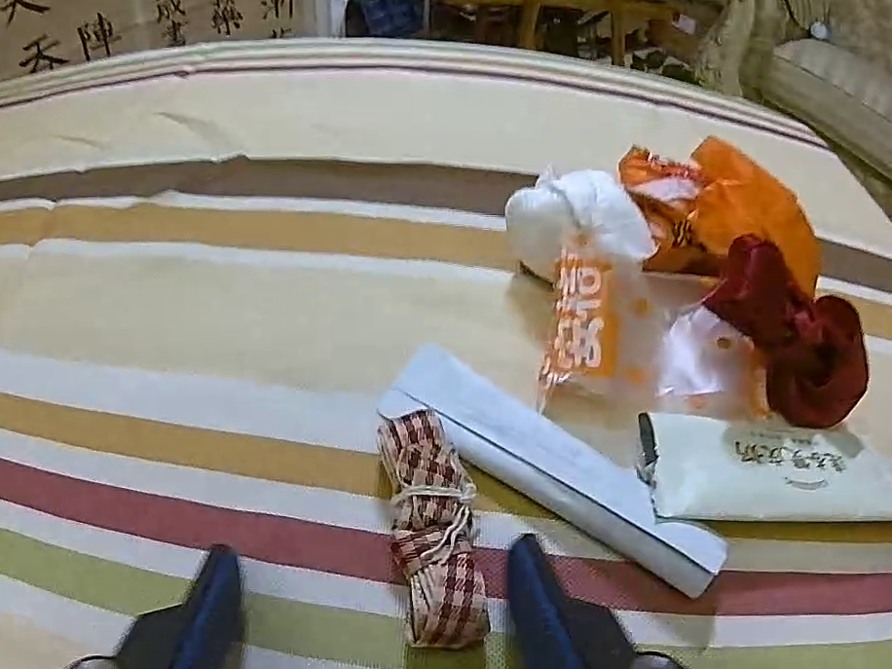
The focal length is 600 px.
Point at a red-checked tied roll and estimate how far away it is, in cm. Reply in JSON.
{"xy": [433, 529], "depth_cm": 12.4}
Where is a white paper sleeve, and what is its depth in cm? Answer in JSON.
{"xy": [550, 470], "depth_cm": 13.3}
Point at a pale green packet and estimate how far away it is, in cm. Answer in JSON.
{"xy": [768, 480], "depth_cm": 12.3}
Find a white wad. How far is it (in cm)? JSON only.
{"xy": [575, 217], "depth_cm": 15.8}
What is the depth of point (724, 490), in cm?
12.2
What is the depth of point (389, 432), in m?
0.140
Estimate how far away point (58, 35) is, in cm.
65.8
